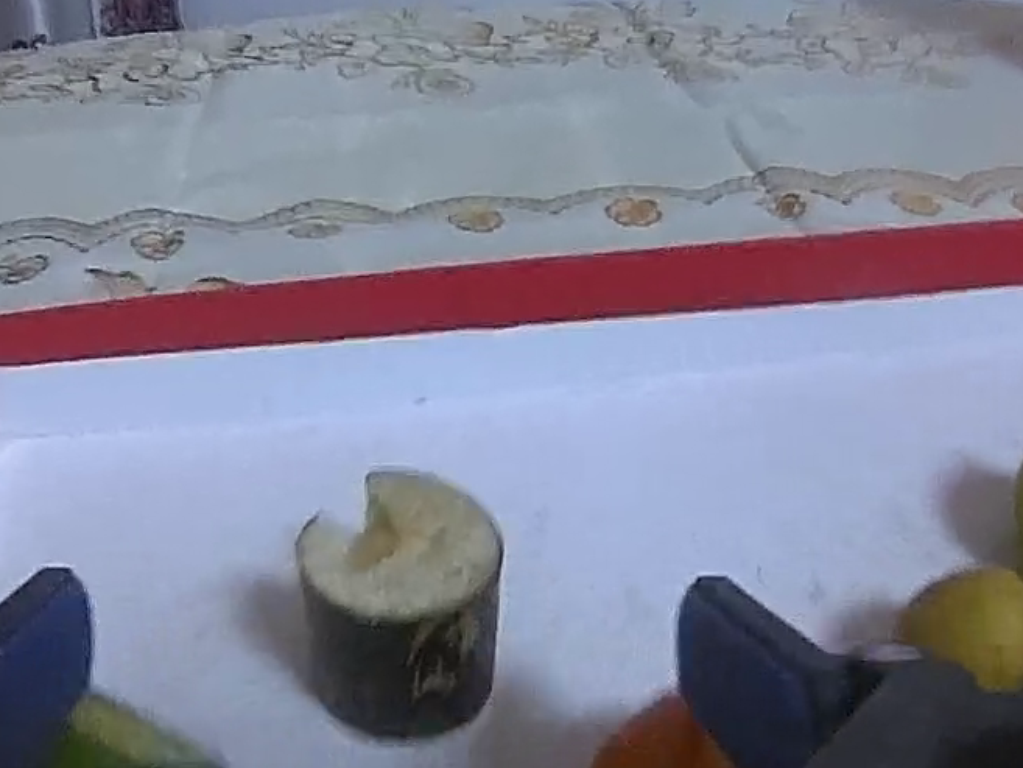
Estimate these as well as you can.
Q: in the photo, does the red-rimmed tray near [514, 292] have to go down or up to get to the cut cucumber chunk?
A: down
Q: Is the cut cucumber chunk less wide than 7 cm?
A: yep
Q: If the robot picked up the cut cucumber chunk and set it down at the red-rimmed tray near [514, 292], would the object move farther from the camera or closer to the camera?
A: farther
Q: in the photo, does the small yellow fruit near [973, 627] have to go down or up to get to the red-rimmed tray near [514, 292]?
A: up
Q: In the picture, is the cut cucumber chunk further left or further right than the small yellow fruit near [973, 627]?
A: left
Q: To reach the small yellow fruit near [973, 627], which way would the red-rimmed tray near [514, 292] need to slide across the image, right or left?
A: right
